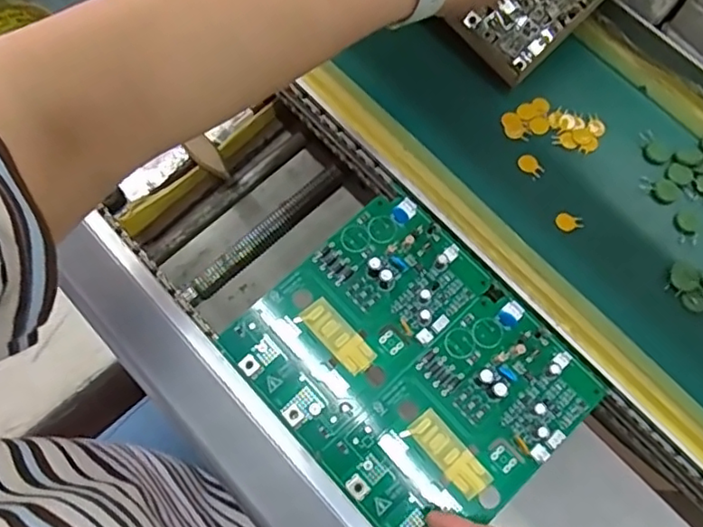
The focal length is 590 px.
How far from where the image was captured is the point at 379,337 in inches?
14.92

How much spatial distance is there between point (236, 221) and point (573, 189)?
27.4 cm

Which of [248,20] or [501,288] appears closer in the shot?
[248,20]

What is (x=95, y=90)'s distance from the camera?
0.875 feet

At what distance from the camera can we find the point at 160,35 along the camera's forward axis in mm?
280

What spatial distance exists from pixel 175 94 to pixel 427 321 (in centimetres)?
19.9

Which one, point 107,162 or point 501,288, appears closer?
point 107,162

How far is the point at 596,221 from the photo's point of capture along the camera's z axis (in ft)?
1.280

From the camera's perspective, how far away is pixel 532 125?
0.413 meters

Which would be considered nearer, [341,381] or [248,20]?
[248,20]

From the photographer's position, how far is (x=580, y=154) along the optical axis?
1.339 ft

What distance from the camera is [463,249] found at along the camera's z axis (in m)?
0.396

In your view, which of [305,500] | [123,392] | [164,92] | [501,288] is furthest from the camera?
[123,392]

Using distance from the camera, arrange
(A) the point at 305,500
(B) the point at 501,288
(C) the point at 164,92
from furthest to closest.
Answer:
(B) the point at 501,288 → (A) the point at 305,500 → (C) the point at 164,92

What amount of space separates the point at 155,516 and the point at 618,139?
0.375m

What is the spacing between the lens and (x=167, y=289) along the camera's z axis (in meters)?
0.391

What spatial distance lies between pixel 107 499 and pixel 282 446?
104 mm

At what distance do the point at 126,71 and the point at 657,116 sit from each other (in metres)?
0.352

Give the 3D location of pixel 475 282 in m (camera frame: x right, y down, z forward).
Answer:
(0.082, 0.013, 0.389)

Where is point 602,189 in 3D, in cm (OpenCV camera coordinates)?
(17.2, -5.1, 39.9)

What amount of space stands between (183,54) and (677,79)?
1.121ft

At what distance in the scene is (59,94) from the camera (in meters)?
0.258

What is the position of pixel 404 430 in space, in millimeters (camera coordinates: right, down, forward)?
(32, 102, 361)
